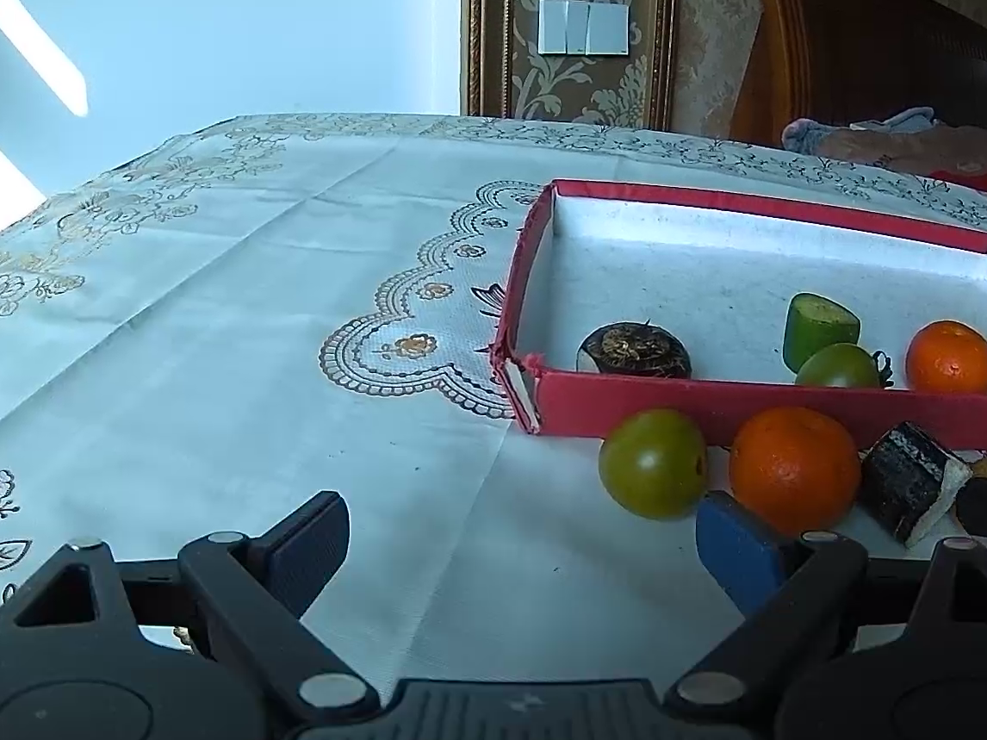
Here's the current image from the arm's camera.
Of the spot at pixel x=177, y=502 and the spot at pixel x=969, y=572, the spot at pixel x=969, y=572 is higher.
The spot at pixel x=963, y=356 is 3.0 centimetres above the tabletop.
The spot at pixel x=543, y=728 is 8.5 centimetres above the tabletop.
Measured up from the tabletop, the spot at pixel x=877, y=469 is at 1.9 centimetres.
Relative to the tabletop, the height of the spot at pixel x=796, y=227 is 2.2 centimetres.
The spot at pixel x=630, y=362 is 2.4 centimetres above the tabletop.
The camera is 14.5 centimetres above the tabletop.
